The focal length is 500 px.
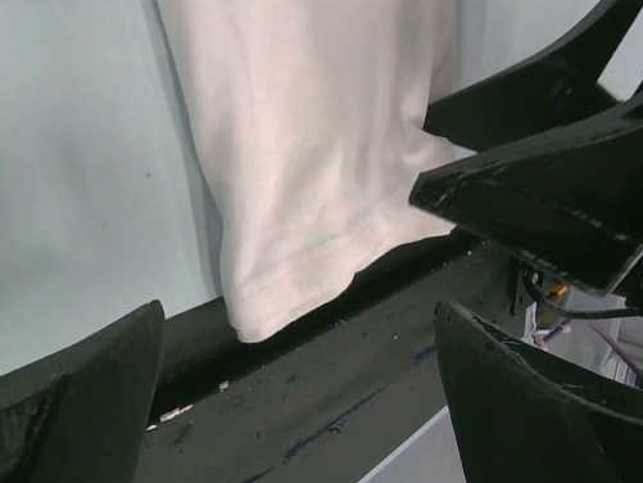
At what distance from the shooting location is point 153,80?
169mm

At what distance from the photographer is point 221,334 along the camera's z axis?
222 millimetres

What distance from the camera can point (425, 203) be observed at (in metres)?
0.201

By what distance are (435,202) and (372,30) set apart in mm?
87

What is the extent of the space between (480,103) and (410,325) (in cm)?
14.1

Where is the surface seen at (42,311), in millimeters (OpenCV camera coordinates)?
(-91, 23, 159)

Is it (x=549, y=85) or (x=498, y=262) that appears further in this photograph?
(x=498, y=262)

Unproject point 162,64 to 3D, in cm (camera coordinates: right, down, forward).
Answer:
(-5.5, -6.0, 17.1)

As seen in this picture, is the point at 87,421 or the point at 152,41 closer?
the point at 87,421

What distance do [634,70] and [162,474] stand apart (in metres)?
0.574

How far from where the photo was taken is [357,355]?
289 mm

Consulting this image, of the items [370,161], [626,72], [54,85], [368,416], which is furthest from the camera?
[626,72]

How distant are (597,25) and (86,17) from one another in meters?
0.229

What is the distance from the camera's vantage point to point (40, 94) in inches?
5.71

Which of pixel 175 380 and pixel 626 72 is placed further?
pixel 626 72

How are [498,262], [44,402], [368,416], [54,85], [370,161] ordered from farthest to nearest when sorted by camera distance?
[498,262], [368,416], [370,161], [54,85], [44,402]

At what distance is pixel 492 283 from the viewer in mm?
396

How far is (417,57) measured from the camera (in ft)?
0.841

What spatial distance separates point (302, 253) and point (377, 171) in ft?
0.193

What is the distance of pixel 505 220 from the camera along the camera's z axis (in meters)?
0.194

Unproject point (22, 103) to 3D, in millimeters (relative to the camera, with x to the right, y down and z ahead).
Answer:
(-87, -40, 142)

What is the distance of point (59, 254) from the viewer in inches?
6.27

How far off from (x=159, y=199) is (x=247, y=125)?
0.140 ft
